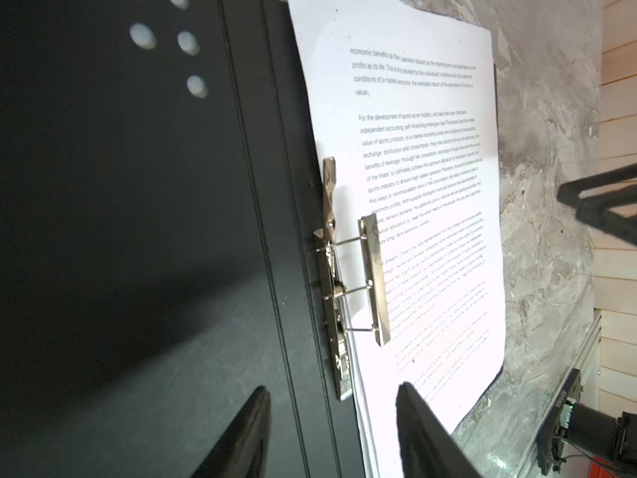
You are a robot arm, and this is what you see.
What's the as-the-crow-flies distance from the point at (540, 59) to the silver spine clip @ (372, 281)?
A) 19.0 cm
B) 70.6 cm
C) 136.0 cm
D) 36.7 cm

D)

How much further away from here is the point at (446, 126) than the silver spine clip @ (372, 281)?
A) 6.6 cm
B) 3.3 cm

A)

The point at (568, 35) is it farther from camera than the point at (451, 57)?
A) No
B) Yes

B)

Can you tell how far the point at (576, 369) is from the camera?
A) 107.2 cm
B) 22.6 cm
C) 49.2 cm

C)

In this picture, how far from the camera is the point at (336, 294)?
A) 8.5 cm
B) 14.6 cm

B)

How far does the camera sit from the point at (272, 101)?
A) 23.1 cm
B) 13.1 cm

B)

